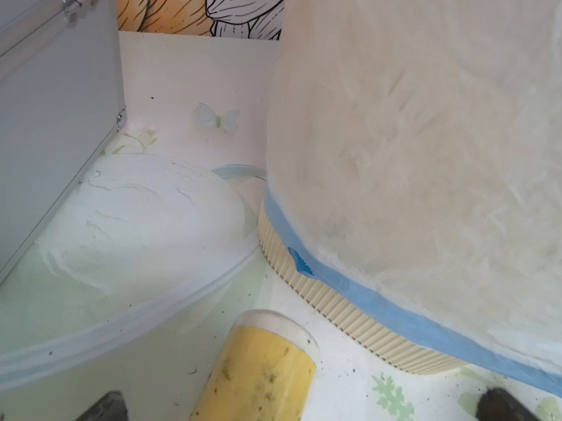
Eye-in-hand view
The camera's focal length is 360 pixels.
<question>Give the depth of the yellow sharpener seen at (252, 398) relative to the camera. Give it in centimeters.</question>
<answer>15.5 centimeters.</answer>
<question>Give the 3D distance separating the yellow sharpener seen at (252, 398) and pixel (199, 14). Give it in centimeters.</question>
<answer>40.0 centimeters.</answer>
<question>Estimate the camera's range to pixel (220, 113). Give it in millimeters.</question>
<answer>368 millimeters.</answer>
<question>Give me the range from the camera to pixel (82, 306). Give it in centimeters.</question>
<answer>24.2 centimeters.</answer>
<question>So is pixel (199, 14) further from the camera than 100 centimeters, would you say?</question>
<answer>Nope.</answer>
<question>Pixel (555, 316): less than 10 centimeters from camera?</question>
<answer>Nope.</answer>
